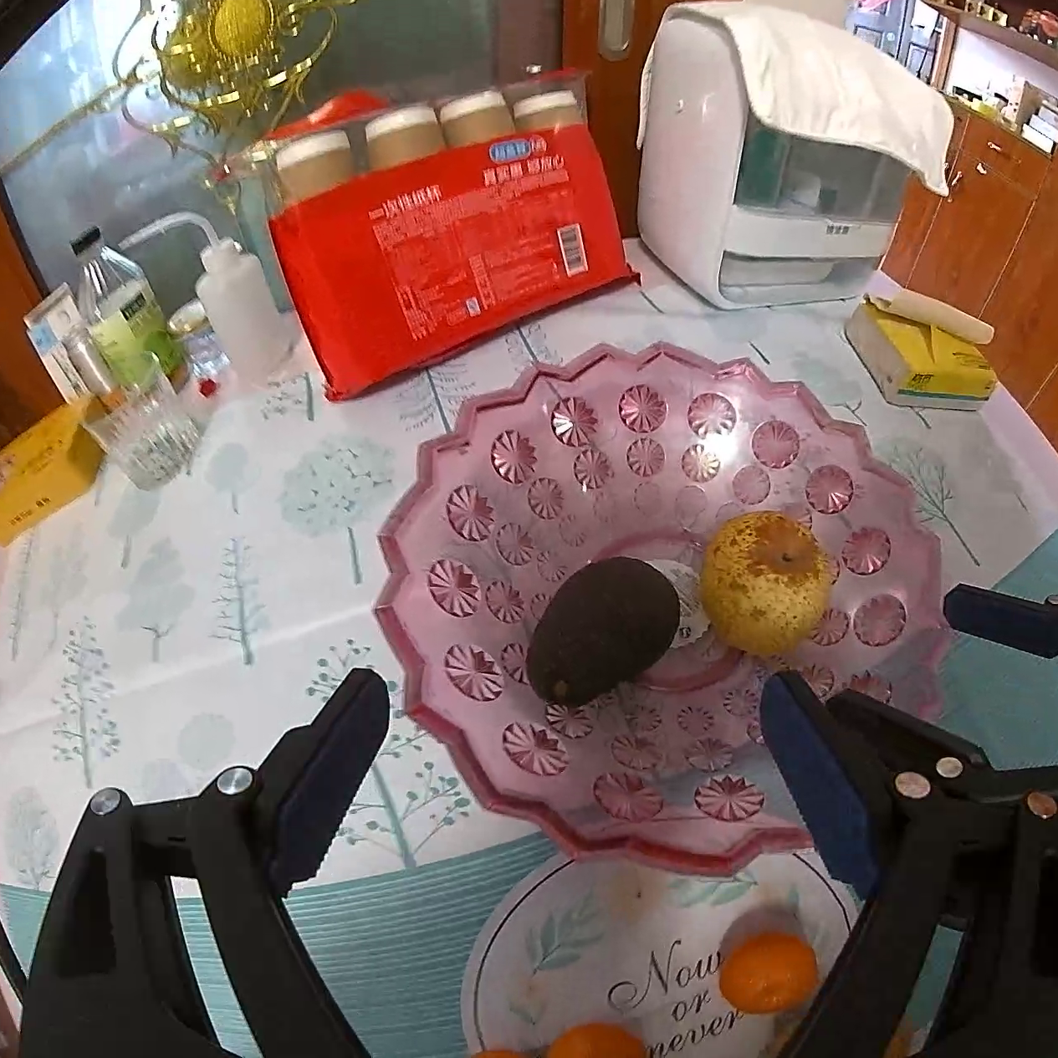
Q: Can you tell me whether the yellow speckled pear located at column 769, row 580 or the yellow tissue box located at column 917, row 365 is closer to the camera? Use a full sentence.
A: Weighing the yellow speckled pear located at column 769, row 580 against the yellow tissue box located at column 917, row 365 for camera distance, the nearer is the yellow speckled pear.
